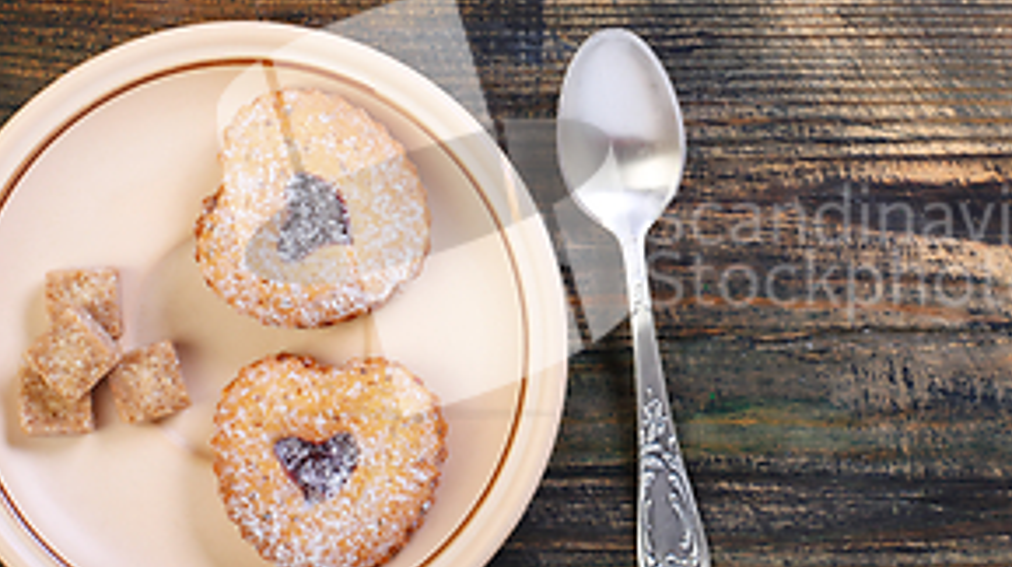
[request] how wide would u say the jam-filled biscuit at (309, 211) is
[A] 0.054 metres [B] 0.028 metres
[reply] [A] 0.054 metres
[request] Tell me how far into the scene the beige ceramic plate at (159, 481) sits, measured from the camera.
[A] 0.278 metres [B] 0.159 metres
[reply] [A] 0.278 metres
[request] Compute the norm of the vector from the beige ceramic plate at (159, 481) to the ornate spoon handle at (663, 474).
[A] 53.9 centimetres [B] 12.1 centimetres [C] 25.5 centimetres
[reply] [B] 12.1 centimetres
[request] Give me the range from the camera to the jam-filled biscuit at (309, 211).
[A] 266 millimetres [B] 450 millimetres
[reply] [A] 266 millimetres
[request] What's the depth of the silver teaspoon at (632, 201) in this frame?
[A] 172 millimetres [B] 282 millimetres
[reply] [B] 282 millimetres
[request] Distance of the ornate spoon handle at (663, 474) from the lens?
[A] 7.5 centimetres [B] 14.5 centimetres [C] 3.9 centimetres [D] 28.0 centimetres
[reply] [D] 28.0 centimetres
